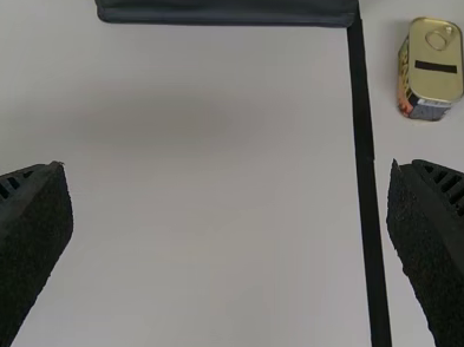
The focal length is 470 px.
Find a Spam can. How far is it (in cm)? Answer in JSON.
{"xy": [431, 56], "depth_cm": 47.0}
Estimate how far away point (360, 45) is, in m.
0.53
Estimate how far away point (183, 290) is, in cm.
41.3
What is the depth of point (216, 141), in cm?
47.5
